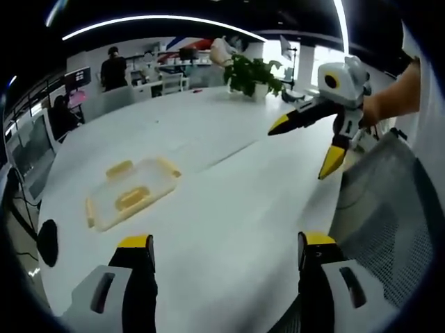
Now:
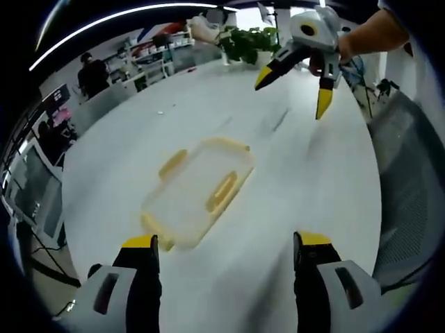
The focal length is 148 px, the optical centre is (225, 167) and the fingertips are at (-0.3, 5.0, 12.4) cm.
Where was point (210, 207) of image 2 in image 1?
[118, 207]
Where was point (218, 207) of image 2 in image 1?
[127, 209]
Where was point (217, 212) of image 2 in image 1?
[127, 213]
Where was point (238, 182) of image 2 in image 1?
[152, 196]
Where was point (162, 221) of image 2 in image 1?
[96, 207]
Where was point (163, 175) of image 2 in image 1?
[111, 176]
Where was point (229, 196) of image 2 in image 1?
[139, 205]
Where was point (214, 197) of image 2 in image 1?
[120, 200]
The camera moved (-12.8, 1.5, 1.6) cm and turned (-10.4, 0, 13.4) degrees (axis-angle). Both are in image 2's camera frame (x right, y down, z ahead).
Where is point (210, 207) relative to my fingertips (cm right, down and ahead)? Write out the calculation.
Same point in image 1: (118, 207)
Lens distortion: too large to triangulate
Depth by eye ≈ 17.0 cm
Right of the camera ≈ -1.9 cm
Down from the camera ≈ 4.8 cm
Offset = (right, down, depth) - fingertips = (-1.9, 4.8, 17.0) - (-0.3, 5.0, 12.4) = (-1.6, -0.2, 4.6) cm
Would closing now pinch that exact spot? no
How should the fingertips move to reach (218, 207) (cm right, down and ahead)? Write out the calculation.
Same point in image 1: (127, 209)
Lens distortion: too large to triangulate
Depth by eye ≈ 17.7 cm
Right of the camera ≈ -0.9 cm
Down from the camera ≈ 5.0 cm
Offset = (right, down, depth) - fingertips = (-0.9, 5.0, 17.7) - (-0.3, 5.0, 12.4) = (-0.6, 0.0, 5.3) cm
Would closing now pinch that exact spot? no
